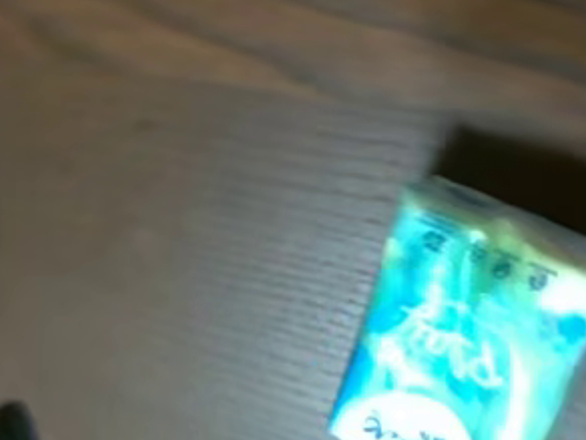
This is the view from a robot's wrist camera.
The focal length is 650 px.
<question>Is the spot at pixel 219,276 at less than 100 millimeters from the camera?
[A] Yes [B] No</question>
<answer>[B] No</answer>
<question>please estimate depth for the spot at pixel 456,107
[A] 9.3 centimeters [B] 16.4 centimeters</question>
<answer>[B] 16.4 centimeters</answer>
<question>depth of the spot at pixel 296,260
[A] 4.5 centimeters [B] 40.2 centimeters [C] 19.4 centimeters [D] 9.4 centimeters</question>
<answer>[C] 19.4 centimeters</answer>
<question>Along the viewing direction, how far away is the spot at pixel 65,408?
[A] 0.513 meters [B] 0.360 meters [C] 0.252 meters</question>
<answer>[C] 0.252 meters</answer>
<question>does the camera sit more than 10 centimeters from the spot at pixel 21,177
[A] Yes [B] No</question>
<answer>[A] Yes</answer>
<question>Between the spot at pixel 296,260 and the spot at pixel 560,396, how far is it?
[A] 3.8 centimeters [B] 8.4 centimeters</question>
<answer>[B] 8.4 centimeters</answer>
